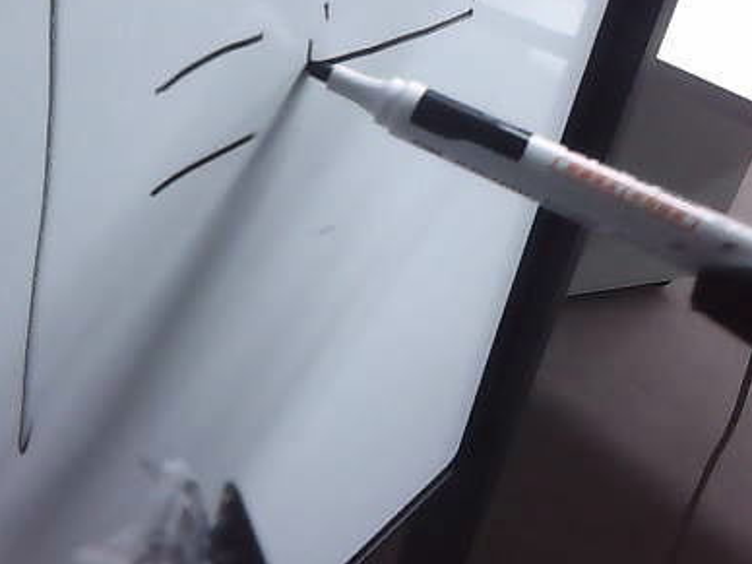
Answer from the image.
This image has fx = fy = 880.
Compared with the jaws, the marker pen near x=576, y=187 is further to the right in the image.
The marker pen near x=576, y=187 is placed, relative to the whiteboard near x=276, y=322, to the right in this shot.
the on-screen vertical direction for getting the whiteboard near x=276, y=322 to the marker pen near x=576, y=187 is up
